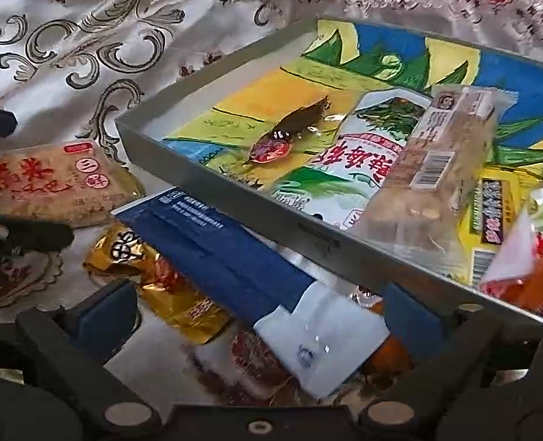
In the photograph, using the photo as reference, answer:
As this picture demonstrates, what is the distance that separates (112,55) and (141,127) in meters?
0.094

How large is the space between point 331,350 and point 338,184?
0.108m

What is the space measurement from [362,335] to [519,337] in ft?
0.303

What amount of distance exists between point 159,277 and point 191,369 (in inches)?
2.74

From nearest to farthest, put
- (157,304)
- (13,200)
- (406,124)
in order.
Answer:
(157,304), (13,200), (406,124)

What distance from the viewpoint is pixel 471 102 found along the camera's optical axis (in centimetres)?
24.3

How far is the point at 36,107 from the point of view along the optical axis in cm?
30.7

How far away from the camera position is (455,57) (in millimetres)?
352

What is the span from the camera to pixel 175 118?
34.4 centimetres

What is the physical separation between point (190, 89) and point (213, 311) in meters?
0.204

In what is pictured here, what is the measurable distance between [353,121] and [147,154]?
0.142 m

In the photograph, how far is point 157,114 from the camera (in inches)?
13.05

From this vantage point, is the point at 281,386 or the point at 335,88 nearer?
the point at 281,386

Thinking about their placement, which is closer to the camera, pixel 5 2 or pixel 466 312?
pixel 466 312

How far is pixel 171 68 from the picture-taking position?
1.317 feet

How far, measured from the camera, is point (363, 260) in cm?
19.5

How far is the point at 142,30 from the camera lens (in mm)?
393

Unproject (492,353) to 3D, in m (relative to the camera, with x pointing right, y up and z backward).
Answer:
(0.044, -0.027, -0.080)

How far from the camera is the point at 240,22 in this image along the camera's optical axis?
1.529ft

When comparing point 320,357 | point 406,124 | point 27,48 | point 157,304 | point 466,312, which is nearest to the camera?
point 466,312

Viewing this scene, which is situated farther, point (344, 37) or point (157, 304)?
point (344, 37)

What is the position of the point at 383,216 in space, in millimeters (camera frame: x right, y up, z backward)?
(51, 1, -201)

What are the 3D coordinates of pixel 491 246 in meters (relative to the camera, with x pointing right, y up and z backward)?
(0.106, -0.014, -0.199)
